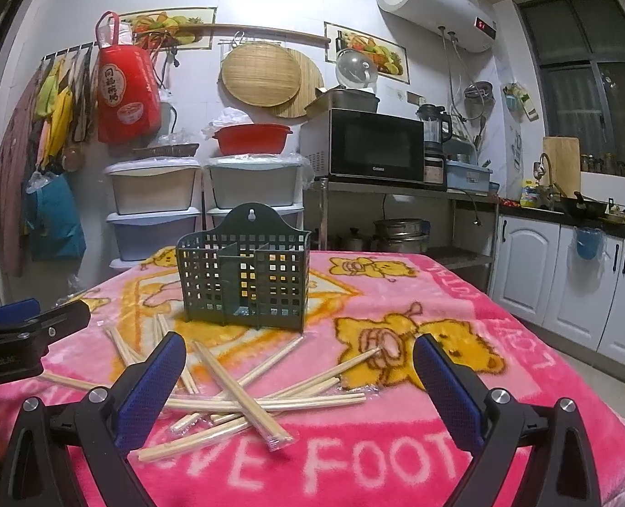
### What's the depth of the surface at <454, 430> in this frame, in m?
I'd estimate 0.068 m.

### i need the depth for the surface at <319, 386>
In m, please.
I'd say 0.239 m.

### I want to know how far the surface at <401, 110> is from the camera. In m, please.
1.467 m or so.

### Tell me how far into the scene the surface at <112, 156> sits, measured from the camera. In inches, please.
It's roughly 36.6 in from the lens.

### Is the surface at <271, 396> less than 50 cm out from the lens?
Yes

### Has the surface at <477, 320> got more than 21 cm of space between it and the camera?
Yes

